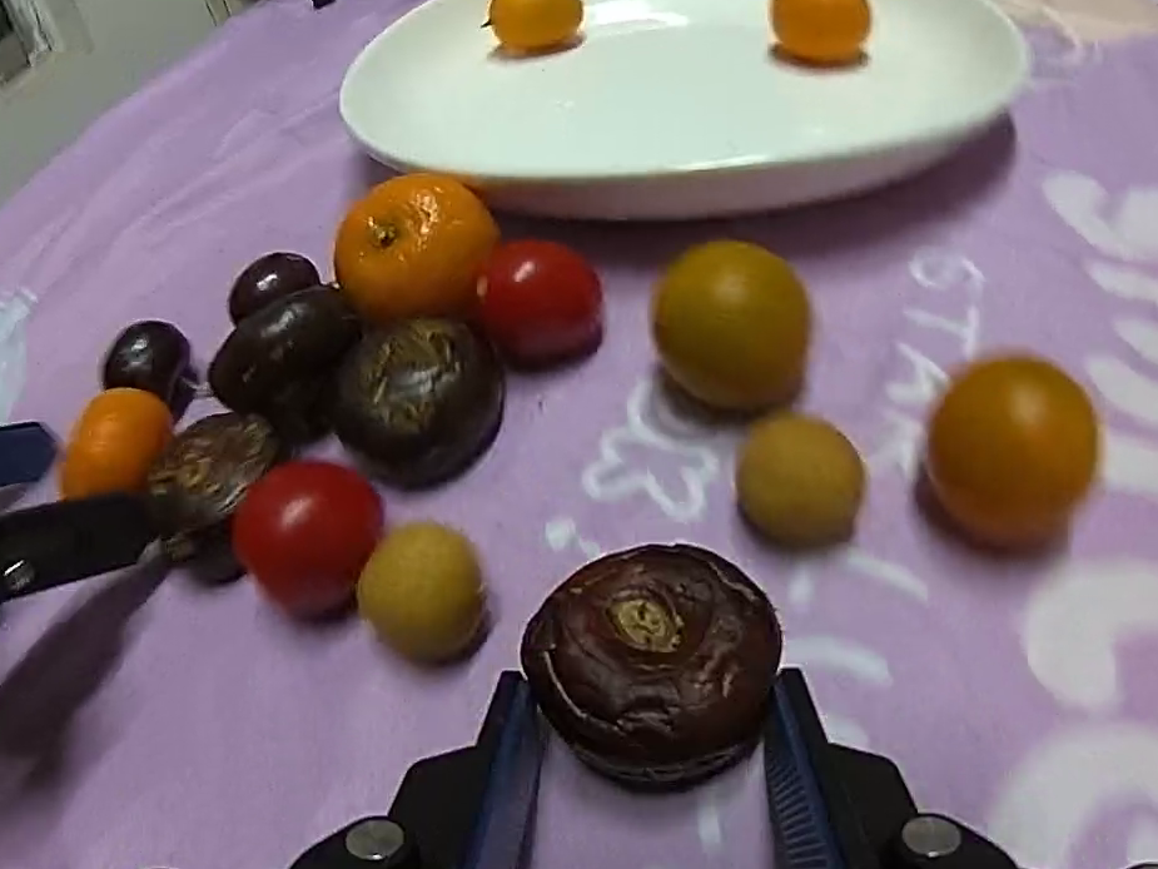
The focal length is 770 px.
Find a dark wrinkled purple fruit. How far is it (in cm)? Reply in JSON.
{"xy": [650, 661], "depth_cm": 11.4}
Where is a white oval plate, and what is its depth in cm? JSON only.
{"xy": [677, 113], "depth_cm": 25.2}
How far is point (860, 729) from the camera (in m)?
0.129
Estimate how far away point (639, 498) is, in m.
0.164
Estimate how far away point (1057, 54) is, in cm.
28.4
